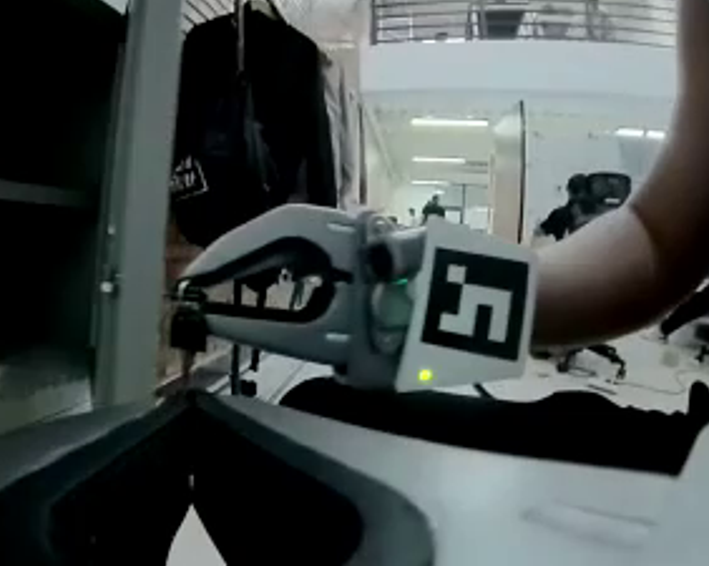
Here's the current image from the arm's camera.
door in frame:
Yes
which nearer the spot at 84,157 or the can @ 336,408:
Not in frame
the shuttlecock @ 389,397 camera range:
No shuttlecock visible
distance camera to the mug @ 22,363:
Not in frame
